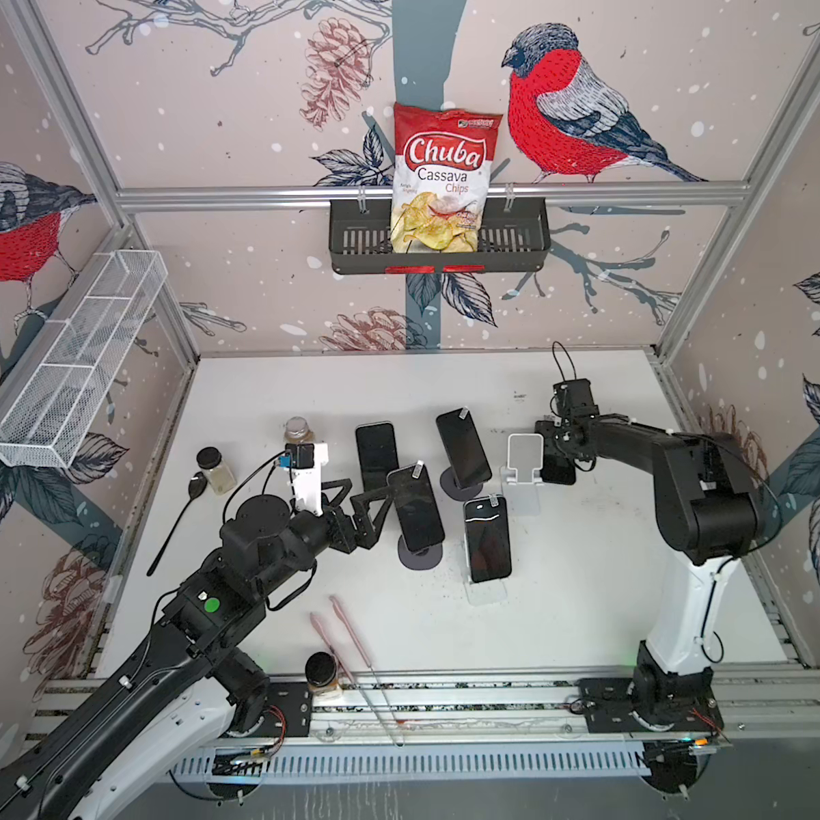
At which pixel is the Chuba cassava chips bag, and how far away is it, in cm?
(442, 162), 84.3 cm
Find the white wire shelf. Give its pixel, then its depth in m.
(76, 380), 0.769 m
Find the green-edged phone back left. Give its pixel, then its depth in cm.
(378, 452), 89.7 cm
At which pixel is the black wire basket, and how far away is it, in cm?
(514, 236), 95.9 cm
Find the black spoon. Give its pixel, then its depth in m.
(197, 484), 0.990 m
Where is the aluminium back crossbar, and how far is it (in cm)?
(353, 196), 92.5 cm
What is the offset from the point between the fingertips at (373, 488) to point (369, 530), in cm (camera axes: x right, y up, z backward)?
0.0, -3.6, 8.8
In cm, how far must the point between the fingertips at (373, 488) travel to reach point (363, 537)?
9.8
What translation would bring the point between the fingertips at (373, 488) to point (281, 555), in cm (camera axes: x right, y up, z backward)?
-9.2, -4.5, 15.8
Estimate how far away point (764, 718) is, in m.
0.751
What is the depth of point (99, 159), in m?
0.879
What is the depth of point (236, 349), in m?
1.269
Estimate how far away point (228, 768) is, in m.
0.726
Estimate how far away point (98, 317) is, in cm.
86.7
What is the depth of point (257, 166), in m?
0.931
